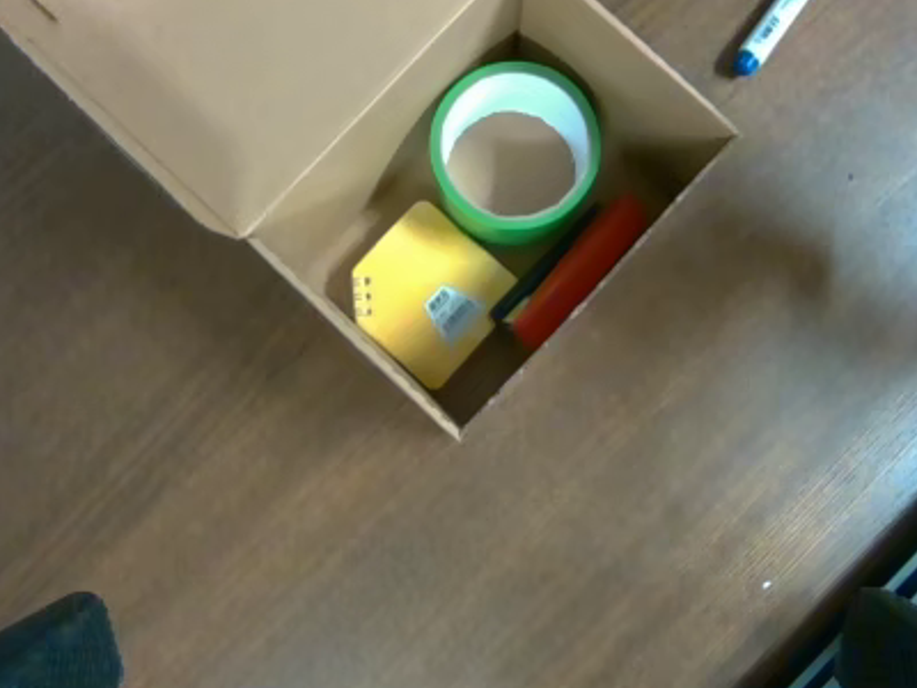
[request] Before grasping the box located at (260,67), should you move the gripper right? (Y/N)
[reply] N
[request] what's the forward distance to the box located at (260,67) from the fingertips along the tool axis
Answer in cm. No need to be exact. Tell me briefly.
[reply] I'd say 29 cm.
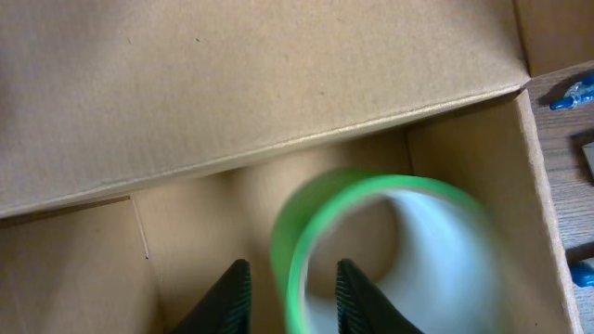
[request] Before grasping the box located at (160,91), should you move the gripper right? (Y/N)
[reply] N
[request] what's the forward distance to the box located at (160,91) from the fingertips along the tool axis
Answer in cm. No need to be exact. Tell me briefly.
[reply] I'd say 2 cm.
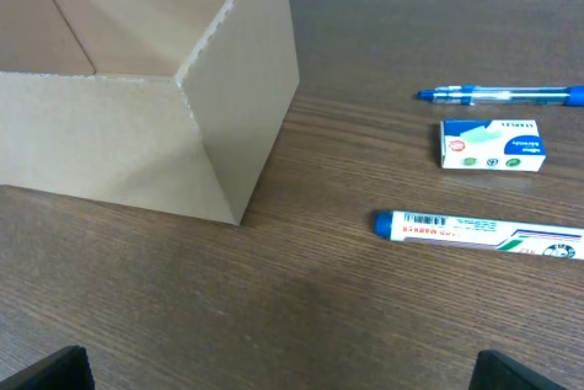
[request] Before grasping the box located at (110,100), should you move the gripper right? (Y/N)
[reply] N
[request] what's the forward distance to the box located at (110,100) from the fingertips along the tool axis
Answer in cm. No need to be exact. Tell me briefly.
[reply] I'd say 10 cm.
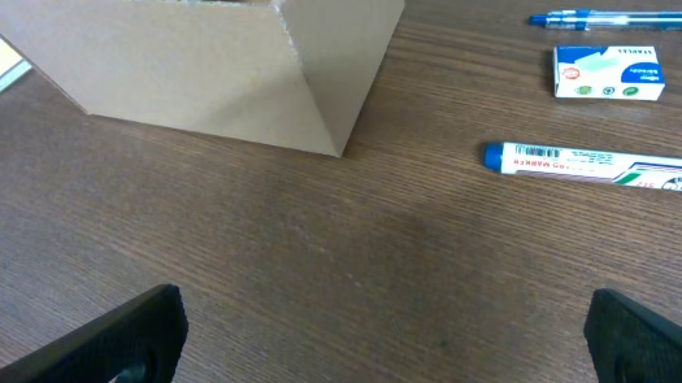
[request] Before grasping the box located at (211,30), should you move the gripper right? (Y/N)
[reply] N
[request] what's the forward distance to the box located at (211,30) from the fingertips along the tool axis
Answer in cm. No need to be exact. Tell me briefly.
[reply] I'd say 10 cm.
